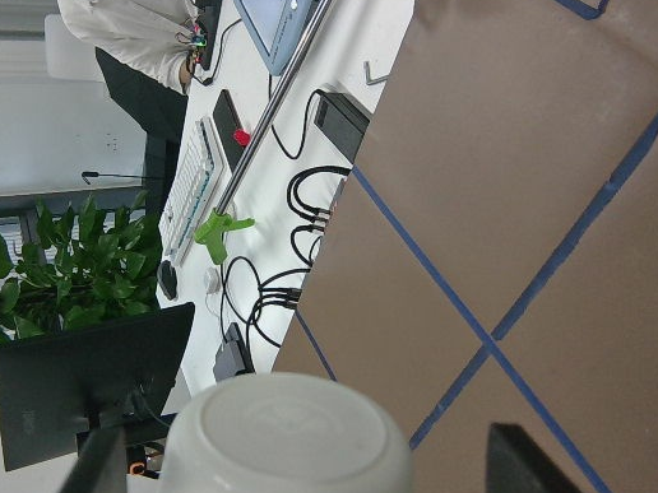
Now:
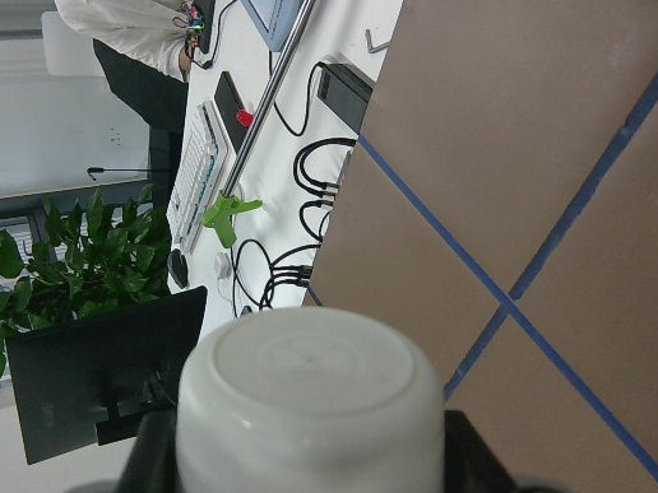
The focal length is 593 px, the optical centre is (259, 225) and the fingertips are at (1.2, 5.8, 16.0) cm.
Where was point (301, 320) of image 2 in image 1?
[284, 386]
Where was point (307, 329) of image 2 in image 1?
[289, 395]
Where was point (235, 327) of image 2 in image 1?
[222, 390]
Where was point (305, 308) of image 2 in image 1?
[287, 372]
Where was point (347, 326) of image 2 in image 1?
[326, 395]
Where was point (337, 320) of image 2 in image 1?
[317, 388]
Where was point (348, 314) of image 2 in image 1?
[328, 381]
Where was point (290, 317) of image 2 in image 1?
[273, 383]
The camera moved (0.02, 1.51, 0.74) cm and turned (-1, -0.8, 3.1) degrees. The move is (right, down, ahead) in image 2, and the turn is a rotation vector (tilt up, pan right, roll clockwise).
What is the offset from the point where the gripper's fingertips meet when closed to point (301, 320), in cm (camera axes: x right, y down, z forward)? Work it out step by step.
In image 1: (284, 386)
Lens distortion: small
Corrected for the turn = (284, 386) rotated by (1, 0.8, -3.1) degrees = (301, 373)
Disparity in y = 373 − 320 = 53 px
Pixels from centre = 373 − 225 = 148 px
Depth = (focal length × move down − pixels from centre × move ahead) ÷ disparity = (593 × 1.51 − 148 × 0.74) ÷ 53 = (895.43 − 109.52) ÷ 53 = 785.91 ÷ 53 = 14.8 cm
Right of the camera = (x − centre x) × depth ÷ focal length = (301 − 259) × 14.8 ÷ 593 = 1.0 cm
Down from the camera = (y − centre y) × depth ÷ focal length = (320 − 225) × 14.8 ÷ 593 = 2.4 cm
Offset = (right, down, depth) − fingertips = (1.0, 2.4, 14.8) − (1.2, 5.8, 16.0) = (-0.2, -3.4, -1.2) cm
Between the fingers? no
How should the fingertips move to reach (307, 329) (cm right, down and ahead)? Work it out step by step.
In image 1: (289, 395)
Lens distortion: small
Corrected for the turn = (289, 395) rotated by (1, 0.8, -3.1) degrees = (306, 382)
Disparity in y = 382 − 329 = 53 px
Pixels from centre = 382 − 225 = 157 px
Depth = (focal length × move down − pixels from centre × move ahead) ÷ disparity = (593 × 1.51 − 157 × 0.74) ÷ 53 = (895.43 − 116.18) ÷ 53 = 779.25 ÷ 53 = 14.7 cm
Right of the camera = (x − centre x) × depth ÷ focal length = (307 − 259) × 14.7 ÷ 593 = 1.2 cm
Down from the camera = (y − centre y) × depth ÷ focal length = (329 − 225) × 14.7 ÷ 593 = 2.6 cm
Offset = (right, down, depth) − fingertips = (1.2, 2.6, 14.7) − (1.2, 5.8, 16.0) = (0.0, -3.2, -1.3) cm
Between the fingers? no
